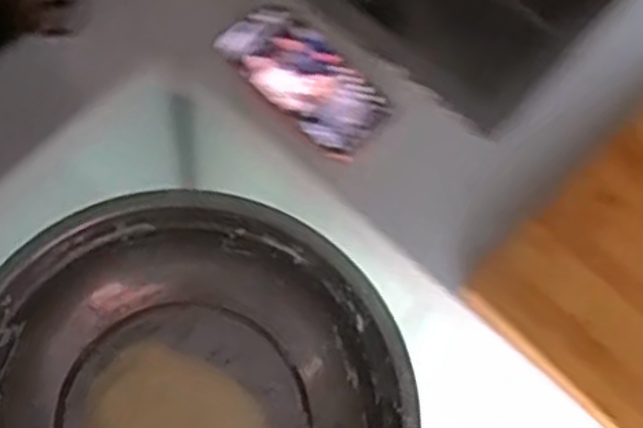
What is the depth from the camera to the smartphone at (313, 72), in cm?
73.3
